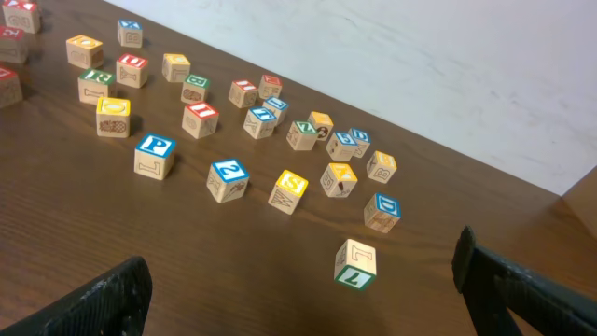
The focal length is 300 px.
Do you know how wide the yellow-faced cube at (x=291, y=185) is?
2.8 cm

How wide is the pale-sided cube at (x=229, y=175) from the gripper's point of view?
4.4 cm

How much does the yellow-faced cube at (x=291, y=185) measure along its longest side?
4.0 cm

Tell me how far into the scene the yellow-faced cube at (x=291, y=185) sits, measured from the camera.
31.9 cm

